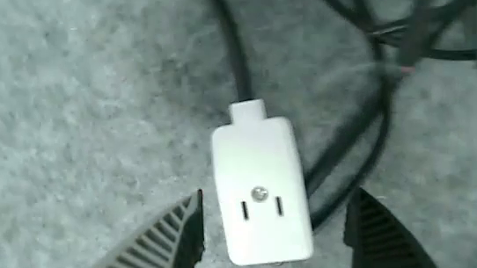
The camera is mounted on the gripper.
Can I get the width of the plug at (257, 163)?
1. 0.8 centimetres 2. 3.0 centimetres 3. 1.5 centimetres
2. 3.0 centimetres
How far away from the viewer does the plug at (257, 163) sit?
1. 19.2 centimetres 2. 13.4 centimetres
2. 13.4 centimetres
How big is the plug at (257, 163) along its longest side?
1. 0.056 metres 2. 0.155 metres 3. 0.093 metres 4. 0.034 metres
1. 0.056 metres
